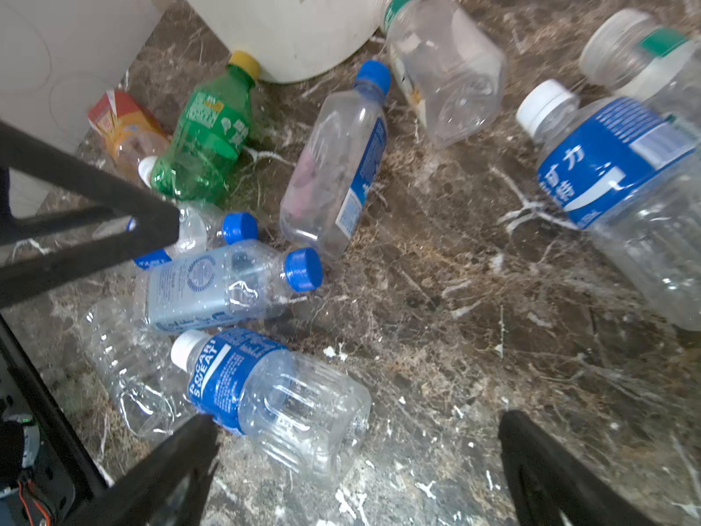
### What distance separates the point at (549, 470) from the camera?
~6.9 centimetres.

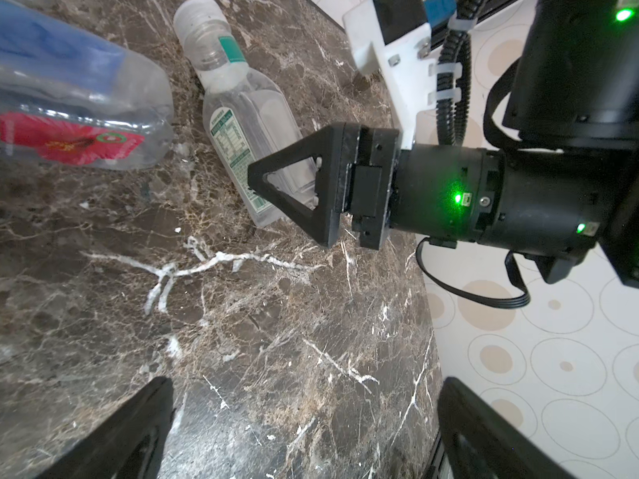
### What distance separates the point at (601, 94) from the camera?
~11.9 centimetres.

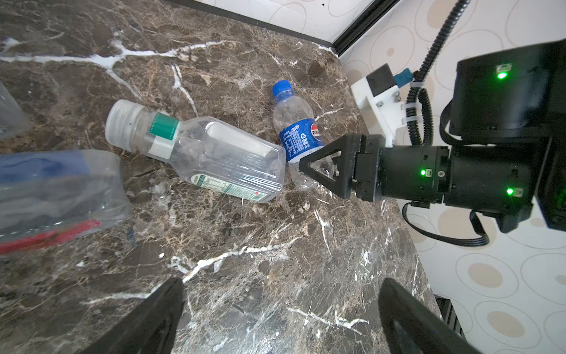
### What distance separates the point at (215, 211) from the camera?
~22.6 centimetres.

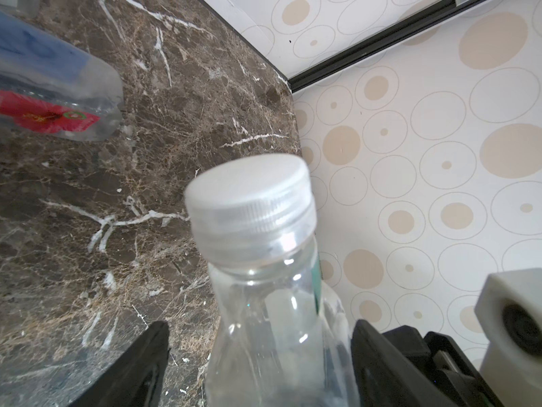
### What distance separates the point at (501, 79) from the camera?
~50.3 centimetres.

